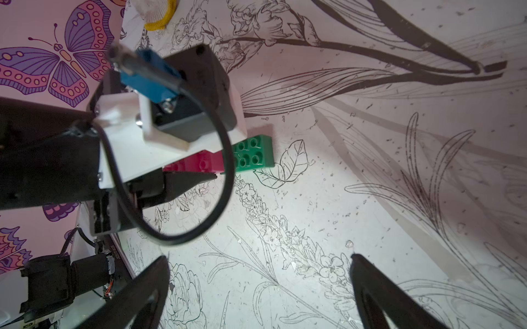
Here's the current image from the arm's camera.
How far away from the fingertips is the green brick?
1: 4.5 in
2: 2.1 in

1

